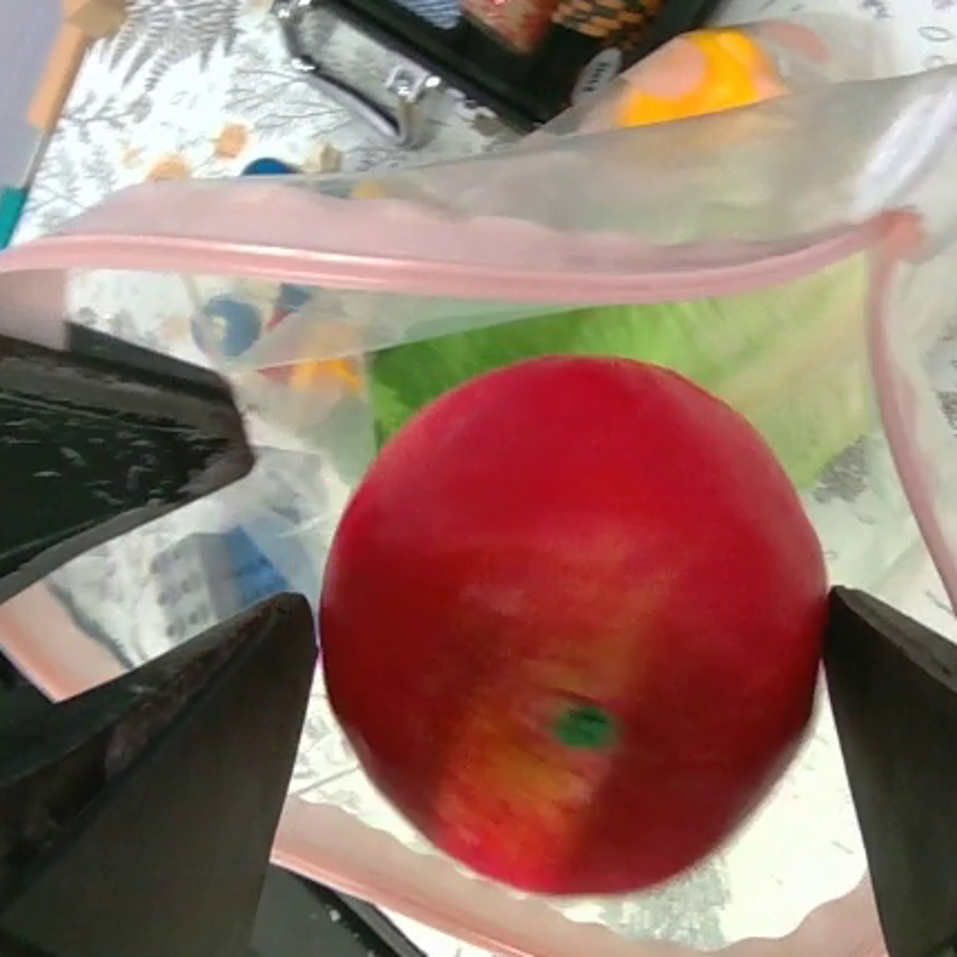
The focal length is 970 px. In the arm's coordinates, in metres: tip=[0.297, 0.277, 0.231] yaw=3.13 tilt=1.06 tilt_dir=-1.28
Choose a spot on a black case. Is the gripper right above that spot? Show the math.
Black case: pixel (510, 83)
Going straight down, the gripper lands at: (564, 612)
Gap right in the picture ≈ -0.129 m
Gap up in the picture ≈ 0.218 m
Picture right, in the arm's axes = (cos(yaw), sin(yaw)) = (cos(3.13), sin(3.13)) = (-1.000, 0.012)
Picture up, in the arm's axes = (-sin(yaw), cos(yaw)) = (-0.012, -1.000)
Move = gap right * picture right + gap up * picture up = -0.129 * (-1.000, 0.012) + 0.218 * (-0.012, -1.000) = (0.126, -0.220) m
Target = tip + move = (0.297, 0.277) + (0.126, -0.220) = (0.423, 0.057) m
Length of the move = sqrt(0.126^2 + (-0.220)^2) = 0.254 m
Lined up (within 0.02 m)? 0.254 >= 0.02, so no
